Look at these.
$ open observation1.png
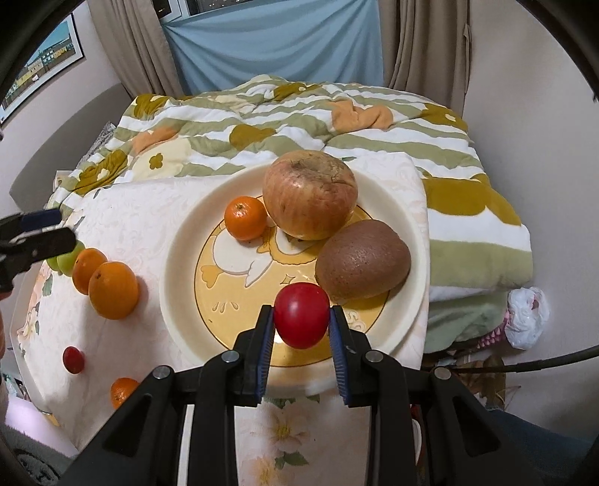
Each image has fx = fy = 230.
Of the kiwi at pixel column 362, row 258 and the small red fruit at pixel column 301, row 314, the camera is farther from the kiwi.
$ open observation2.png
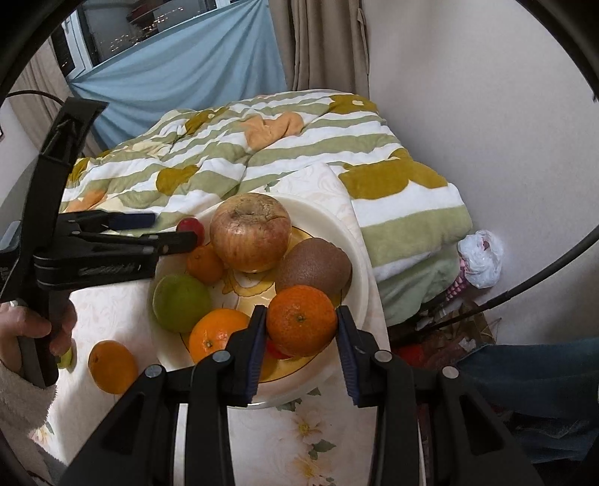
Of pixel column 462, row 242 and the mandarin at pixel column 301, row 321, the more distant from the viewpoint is pixel column 462, row 242.
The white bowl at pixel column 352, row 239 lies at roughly 19cm from the camera.
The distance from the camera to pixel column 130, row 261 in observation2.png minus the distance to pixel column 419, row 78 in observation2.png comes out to -44cm.
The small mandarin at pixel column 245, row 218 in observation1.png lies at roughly 18cm from the camera.
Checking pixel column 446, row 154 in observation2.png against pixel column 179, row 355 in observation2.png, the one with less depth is pixel column 179, row 355 in observation2.png.
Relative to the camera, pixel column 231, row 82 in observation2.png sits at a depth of 102cm.
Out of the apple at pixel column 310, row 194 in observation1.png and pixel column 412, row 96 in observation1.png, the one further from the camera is pixel column 412, row 96 in observation1.png.
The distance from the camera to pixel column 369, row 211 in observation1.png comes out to 19cm.
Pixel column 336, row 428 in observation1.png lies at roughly 12cm from the camera.
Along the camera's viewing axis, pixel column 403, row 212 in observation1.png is 16cm out.
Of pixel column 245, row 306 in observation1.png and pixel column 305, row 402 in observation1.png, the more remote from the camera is pixel column 245, row 306 in observation1.png.
